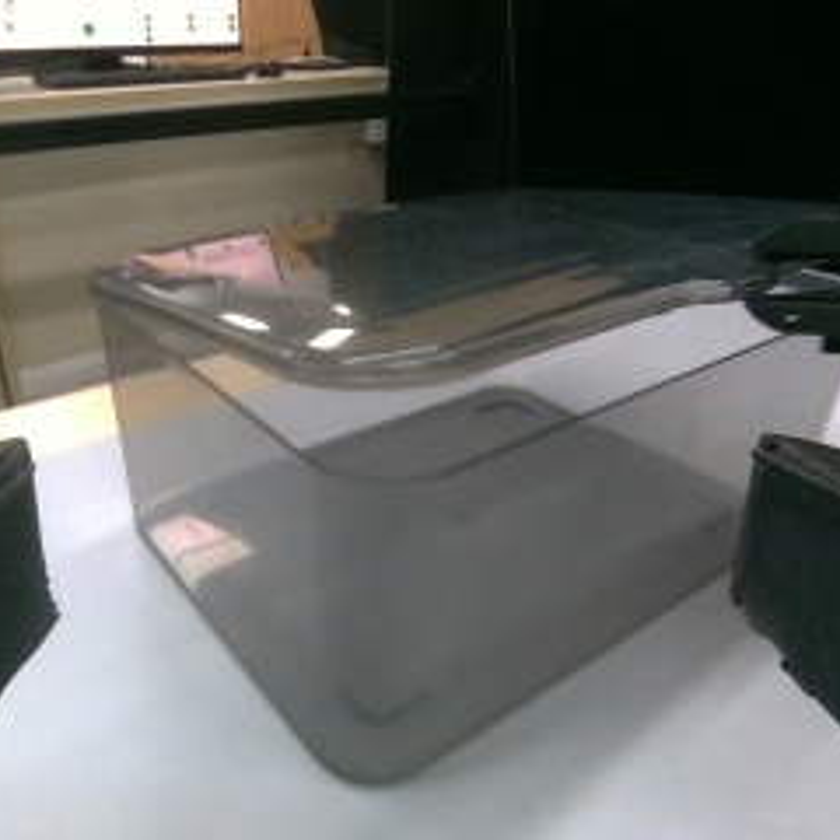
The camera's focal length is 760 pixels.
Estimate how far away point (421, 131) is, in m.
1.373
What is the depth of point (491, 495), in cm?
17.0
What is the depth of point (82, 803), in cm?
19.7
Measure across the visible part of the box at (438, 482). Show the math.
Real size ~ 24.4 cm
Endpoints: (144, 534), (823, 416)
Apparent size = sqrt((823 - 144)**2 + (534 - 416)**2) = 689 px
